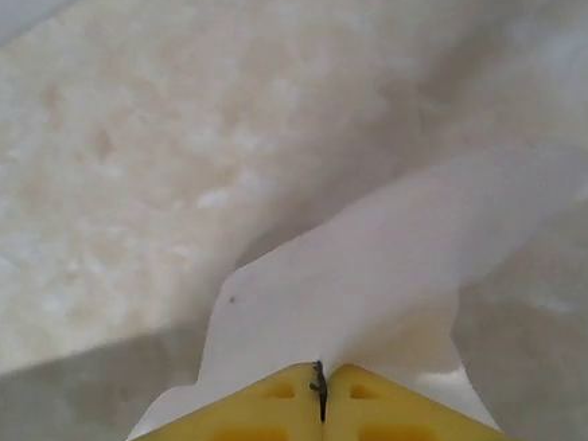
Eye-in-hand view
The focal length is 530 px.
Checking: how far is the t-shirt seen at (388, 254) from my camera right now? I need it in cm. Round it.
22 centimetres.
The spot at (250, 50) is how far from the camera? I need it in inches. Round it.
10 inches.
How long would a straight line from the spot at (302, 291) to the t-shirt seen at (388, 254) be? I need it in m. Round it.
0.04 metres.
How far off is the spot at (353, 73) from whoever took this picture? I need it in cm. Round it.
23 centimetres.
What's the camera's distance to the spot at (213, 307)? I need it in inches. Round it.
10 inches.
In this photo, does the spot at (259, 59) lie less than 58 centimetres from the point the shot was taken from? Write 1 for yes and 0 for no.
1
